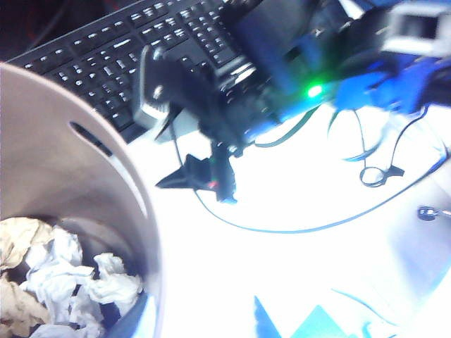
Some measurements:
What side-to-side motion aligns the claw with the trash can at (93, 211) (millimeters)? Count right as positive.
-132
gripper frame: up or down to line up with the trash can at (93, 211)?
down
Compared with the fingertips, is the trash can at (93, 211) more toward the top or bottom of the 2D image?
top
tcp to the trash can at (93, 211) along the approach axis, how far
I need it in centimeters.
19.7
